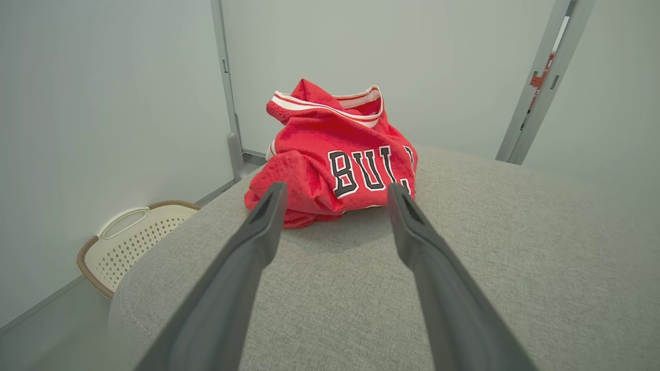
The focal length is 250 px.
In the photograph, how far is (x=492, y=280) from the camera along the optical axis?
0.226 meters

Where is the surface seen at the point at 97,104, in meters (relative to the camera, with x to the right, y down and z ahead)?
(-0.448, -0.140, 0.468)

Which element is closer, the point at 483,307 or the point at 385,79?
the point at 483,307

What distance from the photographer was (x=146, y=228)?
610mm

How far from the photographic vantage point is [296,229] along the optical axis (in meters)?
0.278

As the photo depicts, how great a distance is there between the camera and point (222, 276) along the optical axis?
6.3 centimetres

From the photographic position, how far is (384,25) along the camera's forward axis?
2.315 feet

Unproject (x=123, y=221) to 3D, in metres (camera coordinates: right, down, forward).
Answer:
(-0.475, 0.102, 0.565)

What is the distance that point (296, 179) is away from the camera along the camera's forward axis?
234 mm

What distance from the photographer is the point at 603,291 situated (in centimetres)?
21.4

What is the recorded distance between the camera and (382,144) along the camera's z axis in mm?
281

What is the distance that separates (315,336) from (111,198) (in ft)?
1.903

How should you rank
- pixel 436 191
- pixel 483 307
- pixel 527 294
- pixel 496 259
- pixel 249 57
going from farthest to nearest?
pixel 249 57 → pixel 436 191 → pixel 496 259 → pixel 527 294 → pixel 483 307

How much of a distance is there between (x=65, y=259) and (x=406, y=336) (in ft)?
2.160

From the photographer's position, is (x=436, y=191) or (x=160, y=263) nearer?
(x=160, y=263)

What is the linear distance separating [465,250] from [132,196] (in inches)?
26.73

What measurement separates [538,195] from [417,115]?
1.605 feet

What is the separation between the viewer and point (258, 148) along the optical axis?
3.539 ft

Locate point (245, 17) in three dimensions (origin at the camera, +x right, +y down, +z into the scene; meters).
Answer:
(-0.286, -0.544, 0.841)

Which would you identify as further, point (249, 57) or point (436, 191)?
point (249, 57)

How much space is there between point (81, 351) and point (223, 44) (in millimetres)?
762

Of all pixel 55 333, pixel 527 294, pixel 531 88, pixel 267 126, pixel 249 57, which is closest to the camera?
pixel 527 294

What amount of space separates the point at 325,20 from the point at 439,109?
0.436 meters
